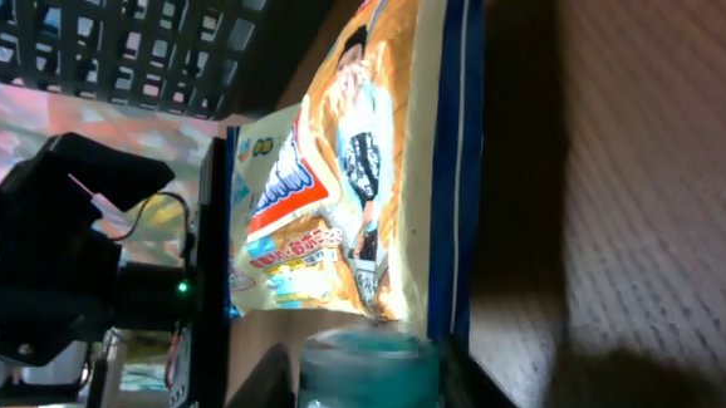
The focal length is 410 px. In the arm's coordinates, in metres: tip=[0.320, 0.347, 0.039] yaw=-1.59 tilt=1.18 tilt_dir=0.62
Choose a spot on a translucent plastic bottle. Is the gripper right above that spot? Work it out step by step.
Translucent plastic bottle: at (367, 406)
Where the gripper would land: (495, 380)
Error right in the image ~ 0.019 m, ignoring height (the point only appears left of the landing spot because of the viewpoint)
Error up in the image ~ -0.007 m
Image right, in the arm's axes = (cos(yaw), sin(yaw)) = (cos(-1.59), sin(-1.59)) = (-0.019, -1.000)
Image up, in the arm's axes = (-sin(yaw), cos(yaw)) = (1.000, -0.019)
Move = error right * image right + error up * image up = 0.019 * (-0.019, -1.000) + (-0.007) * (1.000, -0.019) = (-0.007, -0.019) m
Goal = tip + move = (0.320, 0.347) + (-0.007, -0.019) = (0.313, 0.328) m
Distance to move = sqrt((-0.007)**2 + (-0.019)**2) = 0.02025 m
Lined up (within 0.02 m)? 0.02025 >= 0.02, so no
